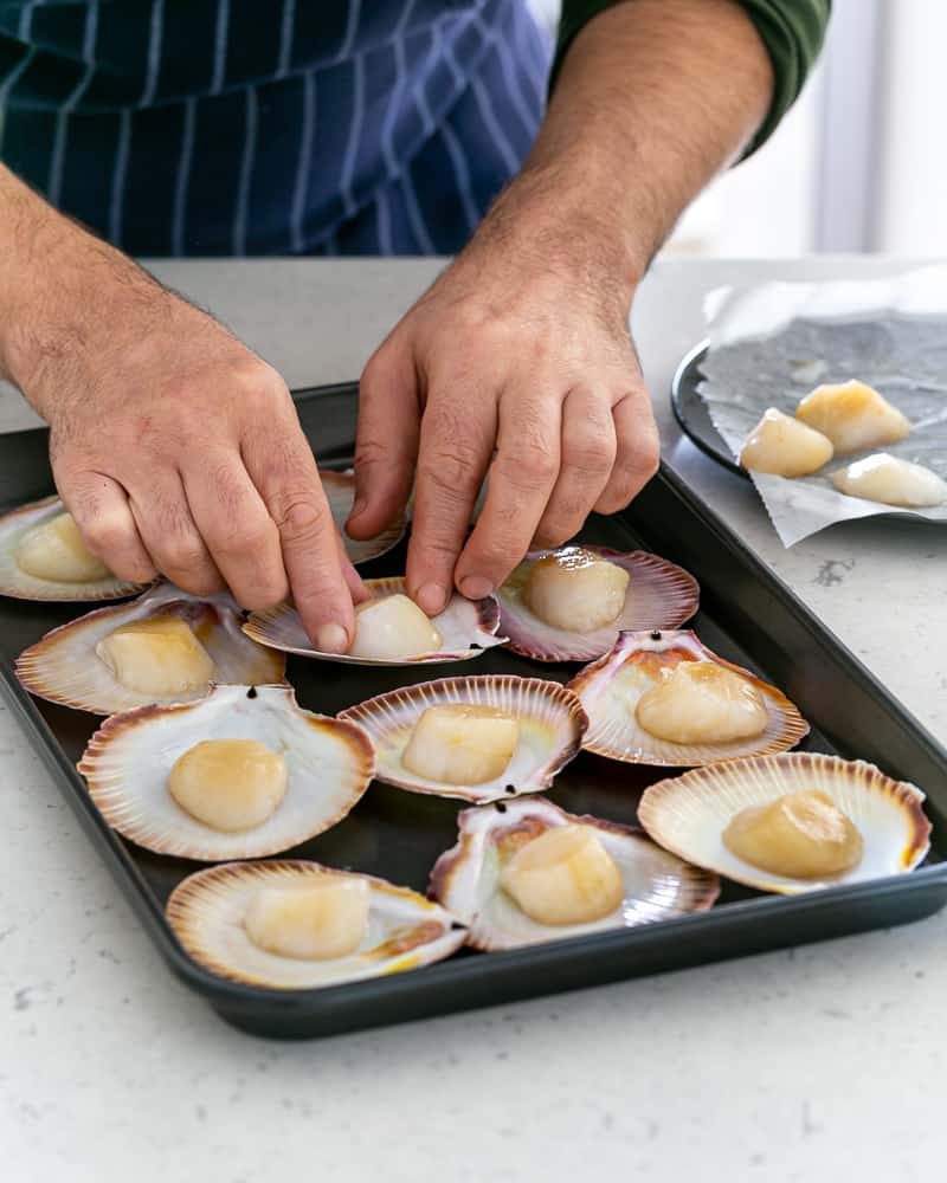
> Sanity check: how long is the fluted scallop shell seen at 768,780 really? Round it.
9 centimeters
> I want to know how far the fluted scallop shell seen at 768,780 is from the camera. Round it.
79 centimeters
